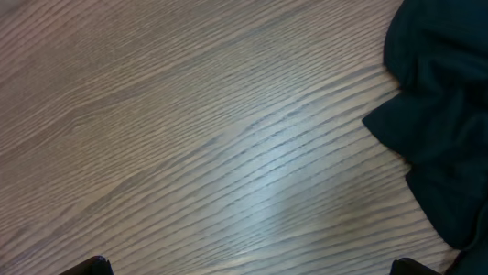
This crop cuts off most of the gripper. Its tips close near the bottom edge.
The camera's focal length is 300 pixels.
[INFO] the black garment at pixel (460, 123) gripper-relative location (centimeters): right by 17, up by 0, forward by 17
